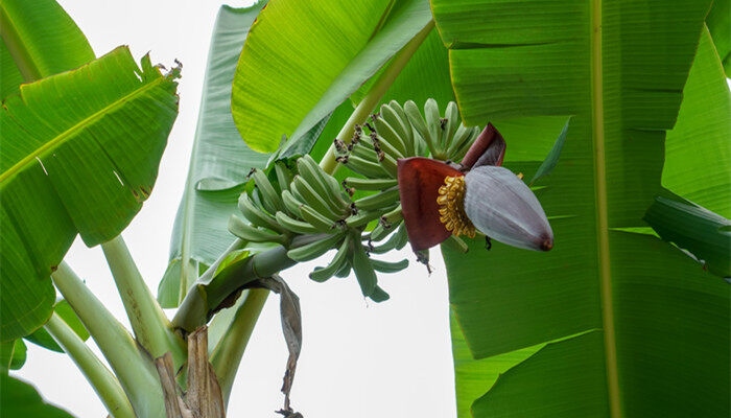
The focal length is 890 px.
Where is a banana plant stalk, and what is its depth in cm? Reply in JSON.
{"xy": [142, 305], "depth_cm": 197.4}
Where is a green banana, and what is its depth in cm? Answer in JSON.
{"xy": [362, 268], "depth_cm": 177.1}
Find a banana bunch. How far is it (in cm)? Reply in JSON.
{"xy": [335, 200], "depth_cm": 174.2}
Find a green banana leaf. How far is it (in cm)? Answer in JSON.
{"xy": [212, 163], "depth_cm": 238.6}
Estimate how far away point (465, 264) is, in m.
1.868
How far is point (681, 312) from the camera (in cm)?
177.6
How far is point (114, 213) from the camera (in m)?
1.830
